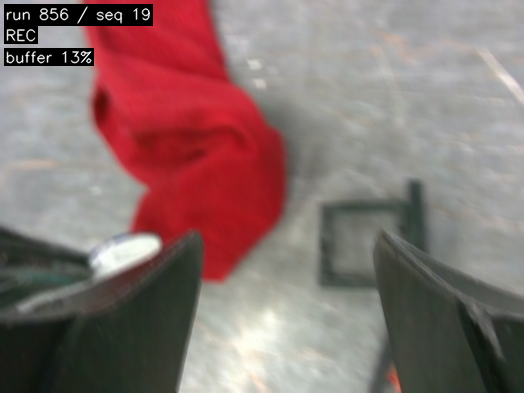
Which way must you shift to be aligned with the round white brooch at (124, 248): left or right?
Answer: left
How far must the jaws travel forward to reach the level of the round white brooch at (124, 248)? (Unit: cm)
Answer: 2.1 cm
